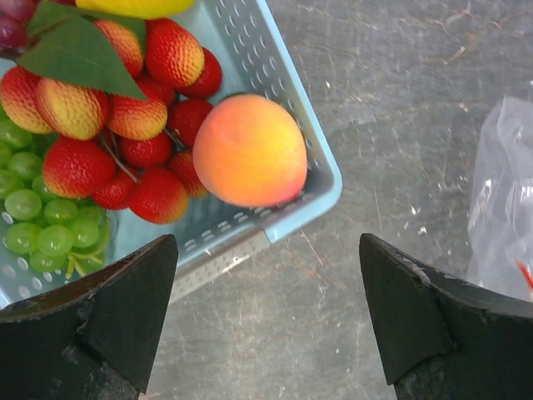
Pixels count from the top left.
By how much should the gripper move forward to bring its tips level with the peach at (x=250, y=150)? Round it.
7 cm in the pointing direction.
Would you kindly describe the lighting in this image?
The scene is lit well enough to see colours clearly, with small bright highlights on the shiny surfaces.
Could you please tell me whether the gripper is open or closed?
It is open.
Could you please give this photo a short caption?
Basket of assorted fruit on a grey surface
